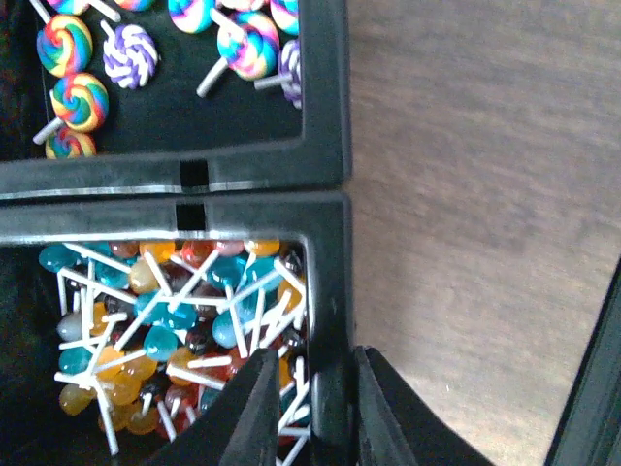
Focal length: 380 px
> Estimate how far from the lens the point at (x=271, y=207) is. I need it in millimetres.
about 84 millimetres
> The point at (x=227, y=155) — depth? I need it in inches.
about 3.4 inches
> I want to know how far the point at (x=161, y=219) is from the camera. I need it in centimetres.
about 8.9 centimetres
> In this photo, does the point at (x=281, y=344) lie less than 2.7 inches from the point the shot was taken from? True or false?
false
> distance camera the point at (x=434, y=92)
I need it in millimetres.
about 144 millimetres
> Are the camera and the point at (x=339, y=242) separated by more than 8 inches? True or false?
false
